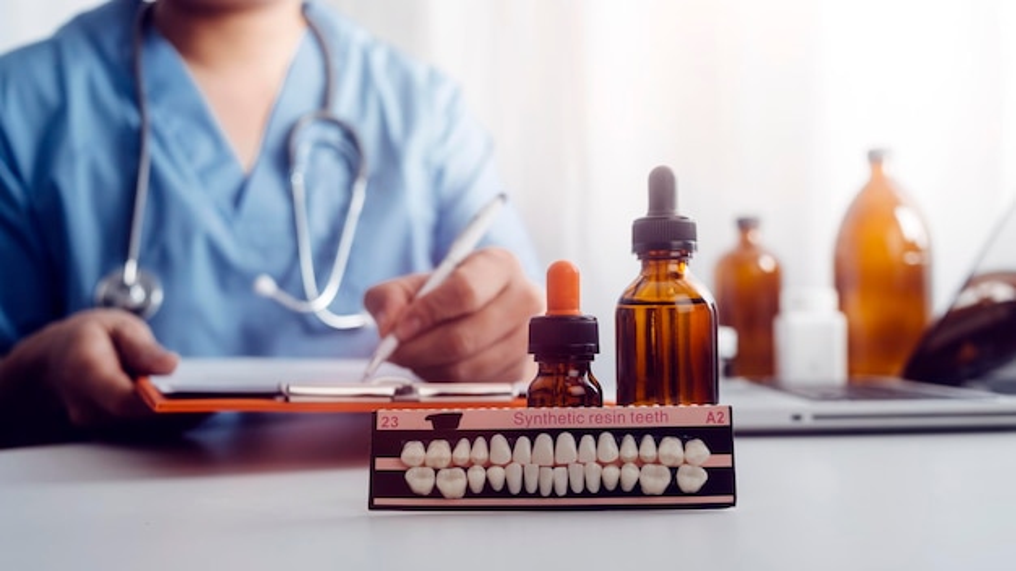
**For my lab report, what is the width of the amber dropper bottle at (666,312)?**
1.3 inches

**How long is the teeth display box, measured along its longest visible side?**
4.2 inches

**Estimate the distance that separates the teeth display box at (552,458) and the amber dropper bottle at (666,312).**
3.3 inches

